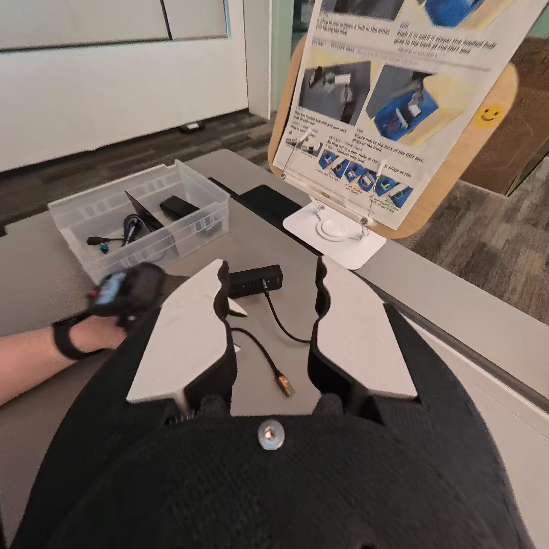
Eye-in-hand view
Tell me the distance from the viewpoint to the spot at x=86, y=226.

Around 50.5 centimeters.

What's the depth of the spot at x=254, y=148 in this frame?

253.4 centimeters from the camera.

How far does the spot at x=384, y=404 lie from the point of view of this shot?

I'd estimate 6.0 centimeters.

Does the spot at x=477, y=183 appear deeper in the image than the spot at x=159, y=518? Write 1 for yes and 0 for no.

1

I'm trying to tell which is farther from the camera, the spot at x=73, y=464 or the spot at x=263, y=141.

The spot at x=263, y=141 is further.

